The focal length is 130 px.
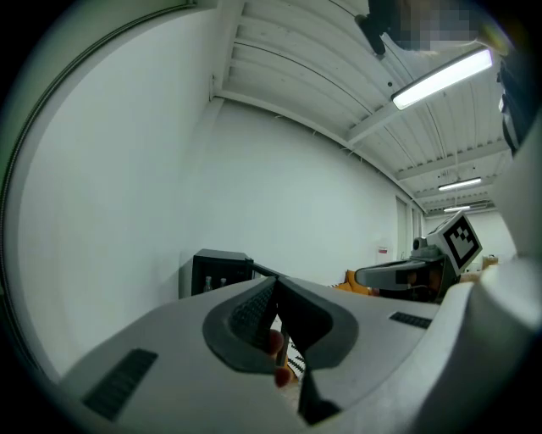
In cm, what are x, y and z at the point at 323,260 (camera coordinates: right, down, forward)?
(62.7, 56.4, 145.4)

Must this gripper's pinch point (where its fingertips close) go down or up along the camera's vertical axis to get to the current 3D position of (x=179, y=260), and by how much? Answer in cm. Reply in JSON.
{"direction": "down", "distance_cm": 33.7}

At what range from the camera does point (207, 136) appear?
3.595 ft

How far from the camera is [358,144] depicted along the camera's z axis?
1699mm

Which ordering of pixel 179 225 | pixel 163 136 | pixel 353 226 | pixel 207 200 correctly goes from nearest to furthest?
pixel 163 136 → pixel 179 225 → pixel 207 200 → pixel 353 226

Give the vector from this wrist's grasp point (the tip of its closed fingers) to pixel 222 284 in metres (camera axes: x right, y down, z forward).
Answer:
(-0.377, 0.459, 0.725)

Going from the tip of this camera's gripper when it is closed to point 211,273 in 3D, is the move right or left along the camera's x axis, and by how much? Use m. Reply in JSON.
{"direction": "left", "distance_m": 0.453}

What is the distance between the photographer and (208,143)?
3.733 feet

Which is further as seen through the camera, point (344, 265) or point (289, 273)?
point (344, 265)

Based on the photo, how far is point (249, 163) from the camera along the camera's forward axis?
4.160 feet

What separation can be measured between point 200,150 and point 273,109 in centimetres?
100.2

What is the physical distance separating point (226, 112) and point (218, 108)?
0.378ft

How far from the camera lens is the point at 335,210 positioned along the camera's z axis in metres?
1.606

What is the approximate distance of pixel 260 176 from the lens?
1291 mm

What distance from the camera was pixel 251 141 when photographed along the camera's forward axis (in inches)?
51.36

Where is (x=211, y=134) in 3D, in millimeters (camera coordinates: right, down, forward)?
(-654, -857, 1155)

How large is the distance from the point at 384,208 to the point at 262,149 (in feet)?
8.678

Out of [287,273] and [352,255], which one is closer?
[287,273]

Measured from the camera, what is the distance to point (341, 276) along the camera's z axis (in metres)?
1.535

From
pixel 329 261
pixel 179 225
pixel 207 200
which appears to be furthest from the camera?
pixel 329 261

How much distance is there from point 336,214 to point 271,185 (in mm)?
964

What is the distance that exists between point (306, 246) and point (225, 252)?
2.801 ft

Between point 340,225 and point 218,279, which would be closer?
point 218,279

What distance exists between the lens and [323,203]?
154.4cm

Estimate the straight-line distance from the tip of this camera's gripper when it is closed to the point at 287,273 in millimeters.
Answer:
1303

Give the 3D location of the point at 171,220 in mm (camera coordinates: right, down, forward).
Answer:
(-841, 52, 901)

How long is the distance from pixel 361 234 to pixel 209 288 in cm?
209.4
